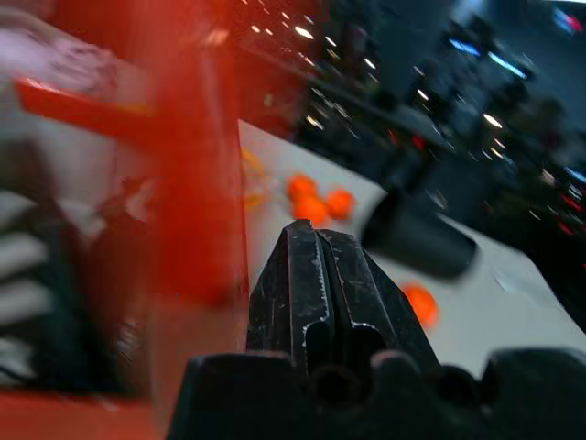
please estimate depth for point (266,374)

53 mm, roughly.

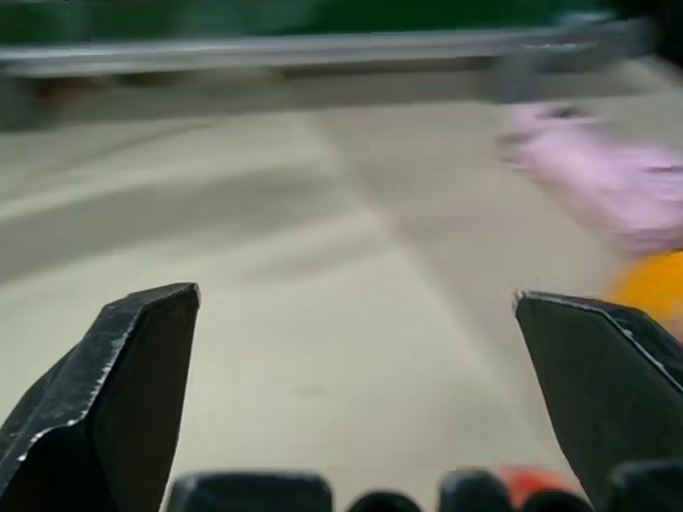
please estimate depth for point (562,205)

405 mm, roughly.

